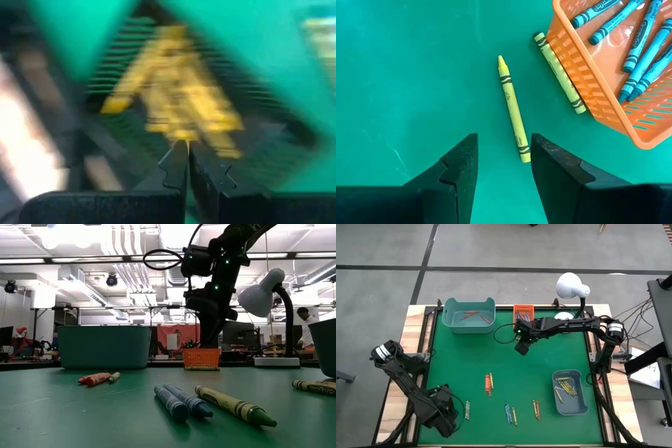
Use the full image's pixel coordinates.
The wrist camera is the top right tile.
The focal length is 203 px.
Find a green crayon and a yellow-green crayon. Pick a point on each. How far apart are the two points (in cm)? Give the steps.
Green crayon: at (559, 71), depth ≈ 17.1 cm
Yellow-green crayon: at (513, 118), depth ≈ 16.9 cm
Difference in the image plane ≈ 5.6 cm
Depth difference = 17.1 - 16.9 = 0.2 cm
Straight-line distance = √(difference in the image plane² + depth difference²) = √(5.6² + 0.2²) = 5.6 cm
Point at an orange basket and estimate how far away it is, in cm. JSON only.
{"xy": [640, 124], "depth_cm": 14.4}
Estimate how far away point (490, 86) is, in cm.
17.4
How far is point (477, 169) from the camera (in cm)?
9.6
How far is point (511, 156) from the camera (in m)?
0.17
